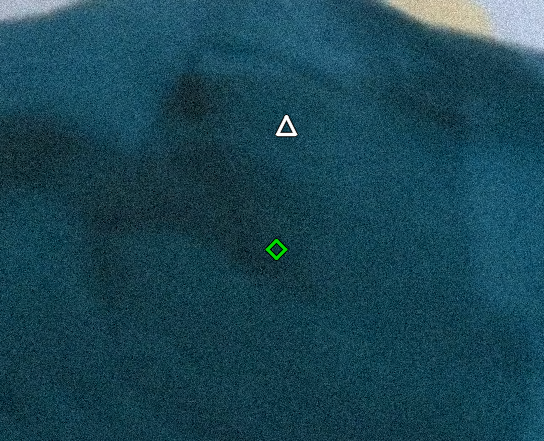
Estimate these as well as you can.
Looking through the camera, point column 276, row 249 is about 17 centimeters away.
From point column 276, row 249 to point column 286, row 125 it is 4 centimeters.
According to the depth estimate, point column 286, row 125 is 19 centimeters from the camera.
